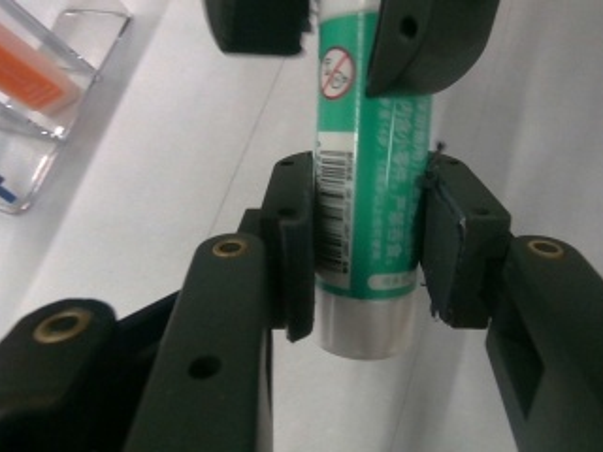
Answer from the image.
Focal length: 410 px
Question: Please report the distance between the lens and point (65, 230).
A: 0.315 m
B: 0.200 m
Answer: B

Question: What's the camera's distance to the white cap at (366, 328)?
A: 0.041 m
B: 0.086 m
Answer: B

Question: how far is it the white cap at (366, 328) to point (65, 230)
A: 0.722 m
B: 0.350 m
C: 0.169 m
Answer: C

Question: What is the depth value of point (161, 262)?
A: 0.328 m
B: 0.050 m
C: 0.094 m
D: 0.175 m
Answer: D

Question: So how far away from us is point (436, 179) in this picture?
A: 0.084 m
B: 0.355 m
C: 0.173 m
D: 0.731 m
Answer: A

Question: nearer the camera? point (383, 315) or point (547, 296)
A: point (383, 315)
B: point (547, 296)
Answer: B

Question: please estimate depth for point (488, 249)
A: 0.072 m
B: 0.032 m
C: 0.048 m
Answer: A

Question: Find the distance between point (311, 119) and the camera.
A: 0.173 m
B: 0.360 m
C: 0.084 m
Answer: A

